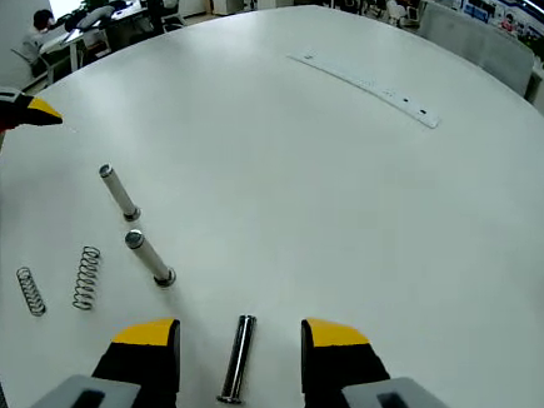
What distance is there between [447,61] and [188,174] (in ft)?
2.42

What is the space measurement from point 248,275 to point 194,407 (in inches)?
4.01

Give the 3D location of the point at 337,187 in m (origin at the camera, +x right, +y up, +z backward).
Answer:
(0.060, 0.015, -0.239)

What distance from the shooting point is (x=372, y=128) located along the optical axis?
0.984ft

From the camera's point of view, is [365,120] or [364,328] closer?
[364,328]

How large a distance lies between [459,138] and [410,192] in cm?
16.8

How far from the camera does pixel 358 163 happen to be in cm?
26.0

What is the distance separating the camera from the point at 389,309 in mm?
168

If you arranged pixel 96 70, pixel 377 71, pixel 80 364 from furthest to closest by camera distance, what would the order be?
pixel 96 70 → pixel 377 71 → pixel 80 364

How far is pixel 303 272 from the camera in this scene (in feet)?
0.61

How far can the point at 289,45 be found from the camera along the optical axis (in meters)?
0.49

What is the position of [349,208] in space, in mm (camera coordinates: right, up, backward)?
(68, -4, -225)

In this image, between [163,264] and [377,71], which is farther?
[377,71]

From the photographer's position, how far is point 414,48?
1.867ft

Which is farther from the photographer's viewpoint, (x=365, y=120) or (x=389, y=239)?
(x=365, y=120)

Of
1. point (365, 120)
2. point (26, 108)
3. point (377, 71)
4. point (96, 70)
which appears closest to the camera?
point (26, 108)

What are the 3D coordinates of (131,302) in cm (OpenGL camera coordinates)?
(-10.2, -7.4, -16.7)

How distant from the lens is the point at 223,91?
353 mm

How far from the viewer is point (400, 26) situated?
3172mm

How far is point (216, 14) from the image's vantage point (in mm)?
3782

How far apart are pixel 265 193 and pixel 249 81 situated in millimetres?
227

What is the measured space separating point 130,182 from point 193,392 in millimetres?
205

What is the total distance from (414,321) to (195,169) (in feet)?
0.78
